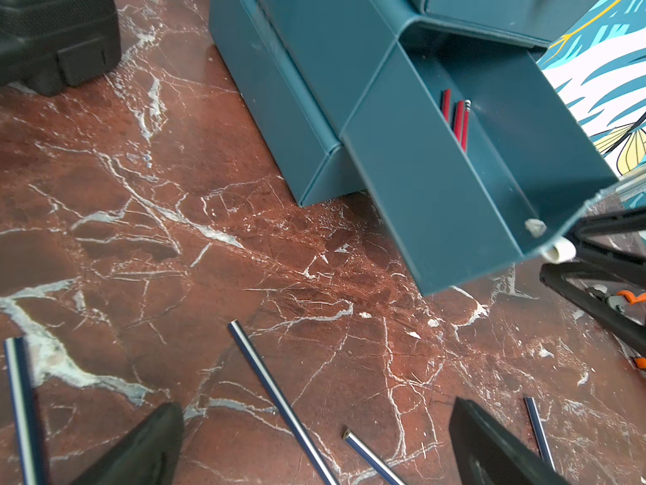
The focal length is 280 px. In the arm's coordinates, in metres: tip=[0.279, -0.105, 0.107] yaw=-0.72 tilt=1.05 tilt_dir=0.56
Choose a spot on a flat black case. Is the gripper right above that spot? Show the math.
Flat black case: pixel (0, 47)
Spot straight below the gripper: (245, 416)
Gap right in the picture ~ -0.166 m
Gap up in the picture ~ 0.167 m
Picture right, in the arm's axes = (cos(yaw), sin(yaw)) = (cos(-0.72), sin(-0.72)) = (0.752, -0.659)
Picture up, in the arm's axes = (-sin(yaw), cos(yaw)) = (0.659, 0.752)
Move = gap right * picture right + gap up * picture up = -0.166 * (0.752, -0.659) + 0.167 * (0.659, 0.752) = (-0.015, 0.235) m
Goal = tip + move = (0.279, -0.105) + (-0.015, 0.235) = (0.264, 0.130) m
Length of the move = sqrt((-0.015)**2 + 0.235**2) = 0.235 m
Lined up (within 0.02 m)? 0.235 >= 0.02, so no
